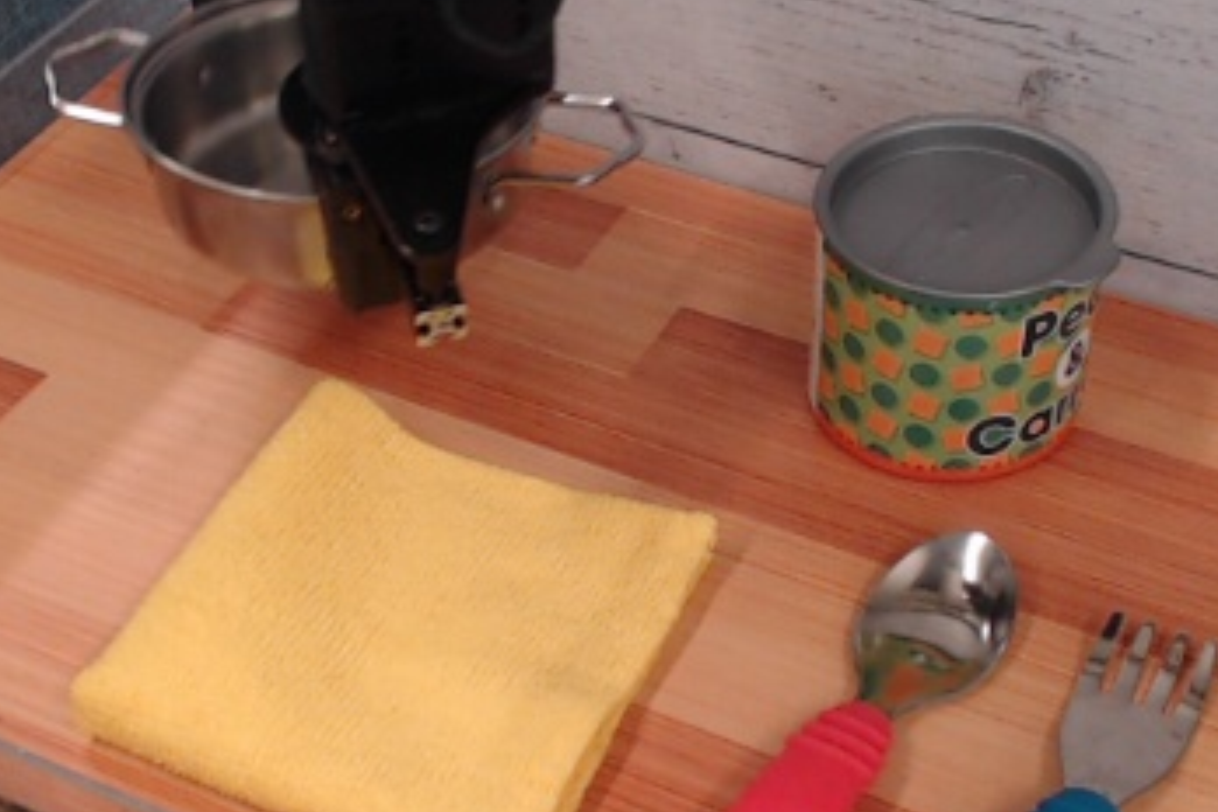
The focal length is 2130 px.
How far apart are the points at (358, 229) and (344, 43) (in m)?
0.05
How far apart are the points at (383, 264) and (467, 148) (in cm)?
5.6
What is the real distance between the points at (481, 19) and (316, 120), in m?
0.06
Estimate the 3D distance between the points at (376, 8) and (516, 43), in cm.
3.2
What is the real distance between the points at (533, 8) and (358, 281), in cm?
7.8
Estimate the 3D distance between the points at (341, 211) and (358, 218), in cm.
0.5
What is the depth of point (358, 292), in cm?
46.4
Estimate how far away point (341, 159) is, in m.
0.44
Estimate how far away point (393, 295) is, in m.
0.48
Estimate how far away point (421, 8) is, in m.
0.41
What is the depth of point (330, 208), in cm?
43.9
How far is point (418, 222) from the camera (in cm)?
41.0
